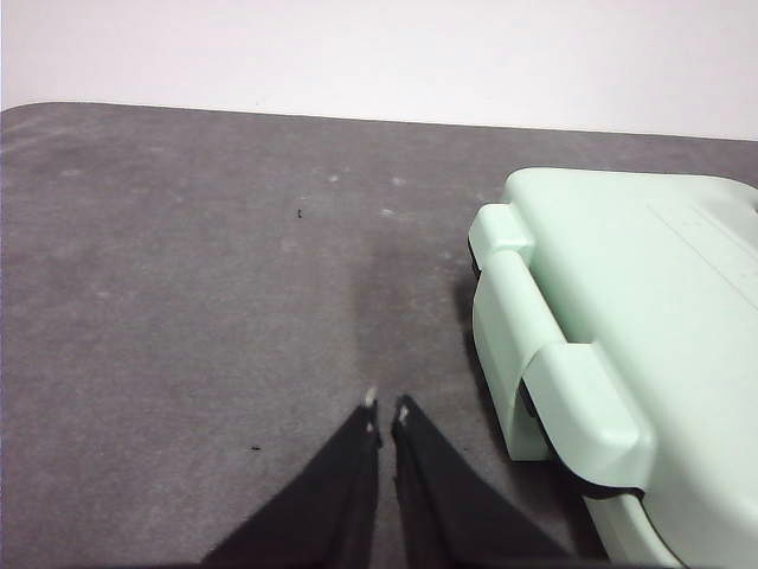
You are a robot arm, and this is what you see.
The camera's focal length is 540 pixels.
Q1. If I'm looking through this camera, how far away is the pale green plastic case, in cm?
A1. Approx. 22.0 cm

